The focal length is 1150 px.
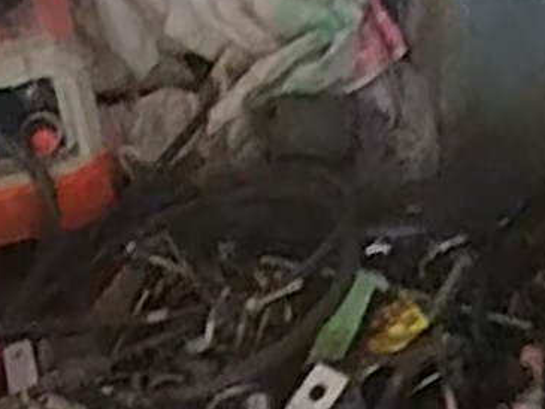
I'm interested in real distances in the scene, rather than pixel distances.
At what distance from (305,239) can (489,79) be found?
18.2 centimetres

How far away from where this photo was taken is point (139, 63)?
2.973 ft

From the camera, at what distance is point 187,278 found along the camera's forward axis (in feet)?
2.415

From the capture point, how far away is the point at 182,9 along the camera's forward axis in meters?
0.859

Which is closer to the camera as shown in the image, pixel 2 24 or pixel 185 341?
pixel 185 341

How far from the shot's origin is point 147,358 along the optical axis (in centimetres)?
66.4

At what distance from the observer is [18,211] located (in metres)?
0.769

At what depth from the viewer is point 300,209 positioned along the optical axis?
2.466ft

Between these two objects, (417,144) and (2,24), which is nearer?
(2,24)

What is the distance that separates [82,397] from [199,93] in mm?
313

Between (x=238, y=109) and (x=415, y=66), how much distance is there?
0.136 m

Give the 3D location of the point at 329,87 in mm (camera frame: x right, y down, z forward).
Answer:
(42, -87, 848)

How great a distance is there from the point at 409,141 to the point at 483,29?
0.101 meters

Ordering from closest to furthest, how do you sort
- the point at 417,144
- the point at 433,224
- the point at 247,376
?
the point at 247,376 → the point at 433,224 → the point at 417,144

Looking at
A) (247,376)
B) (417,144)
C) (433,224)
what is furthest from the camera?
(417,144)

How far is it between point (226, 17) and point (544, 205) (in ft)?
0.947

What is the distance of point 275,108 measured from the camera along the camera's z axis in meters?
0.845

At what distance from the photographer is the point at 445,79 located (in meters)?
0.818

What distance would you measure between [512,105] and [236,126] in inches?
7.93

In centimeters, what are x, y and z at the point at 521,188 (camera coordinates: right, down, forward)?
(15.8, -1.0, 73.2)

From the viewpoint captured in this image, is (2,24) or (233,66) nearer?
(2,24)

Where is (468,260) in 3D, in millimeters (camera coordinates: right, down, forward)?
(118, 34, 702)

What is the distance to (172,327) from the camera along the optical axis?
26.27 inches
